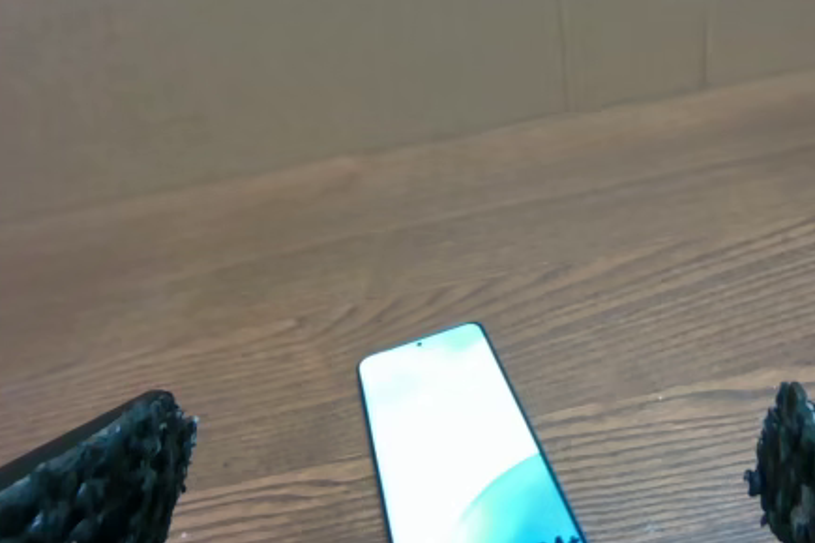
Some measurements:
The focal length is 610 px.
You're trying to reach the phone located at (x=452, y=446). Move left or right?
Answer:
Easy: left.
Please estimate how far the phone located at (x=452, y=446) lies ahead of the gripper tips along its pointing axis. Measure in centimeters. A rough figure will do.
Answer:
14cm forward.
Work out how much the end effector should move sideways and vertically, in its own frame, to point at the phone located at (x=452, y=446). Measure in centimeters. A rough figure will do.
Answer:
It's 1cm left and 15cm down in the gripper's frame.
